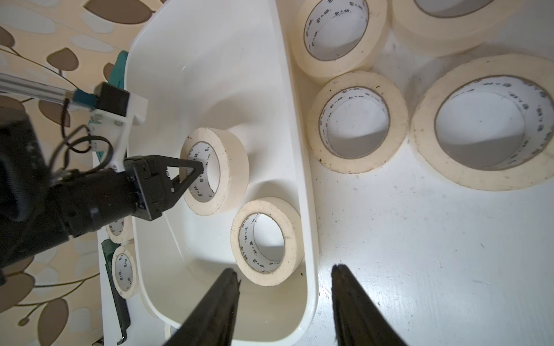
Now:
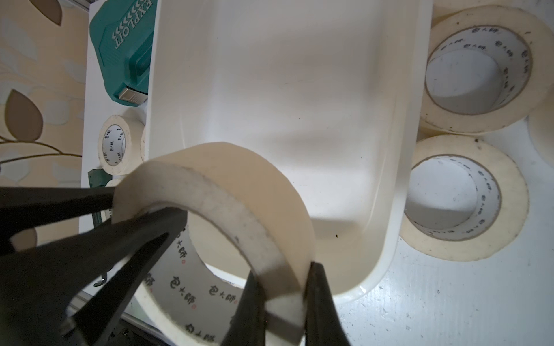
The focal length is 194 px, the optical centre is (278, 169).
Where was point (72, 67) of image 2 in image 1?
[81, 157]
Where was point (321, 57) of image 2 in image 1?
[254, 121]
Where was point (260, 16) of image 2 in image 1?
[207, 96]
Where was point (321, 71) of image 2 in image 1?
[257, 132]
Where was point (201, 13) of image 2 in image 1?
[164, 102]
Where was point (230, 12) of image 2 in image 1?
[186, 96]
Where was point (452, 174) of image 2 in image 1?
[369, 202]
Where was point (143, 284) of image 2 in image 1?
moved
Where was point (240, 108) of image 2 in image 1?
hidden
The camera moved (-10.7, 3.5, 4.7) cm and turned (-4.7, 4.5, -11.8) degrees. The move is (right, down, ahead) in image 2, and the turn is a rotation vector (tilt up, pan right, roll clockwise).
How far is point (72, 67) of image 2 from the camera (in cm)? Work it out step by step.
In image 1: (81, 157)
Lens distortion: small, but non-square pixels can throw off triangulation
Depth ≈ 53.0 cm
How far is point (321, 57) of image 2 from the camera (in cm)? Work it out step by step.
In image 1: (254, 121)
Lens distortion: small, but non-square pixels can throw off triangulation
Depth ≈ 27.5 cm
